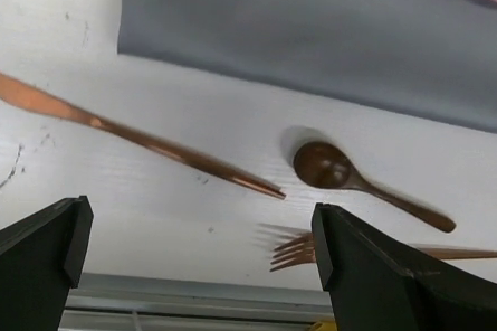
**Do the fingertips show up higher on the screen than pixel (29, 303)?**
yes

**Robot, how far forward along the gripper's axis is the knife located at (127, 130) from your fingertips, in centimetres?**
11.0 cm

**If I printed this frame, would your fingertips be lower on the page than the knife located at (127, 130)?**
yes

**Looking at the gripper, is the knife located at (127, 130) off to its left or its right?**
left

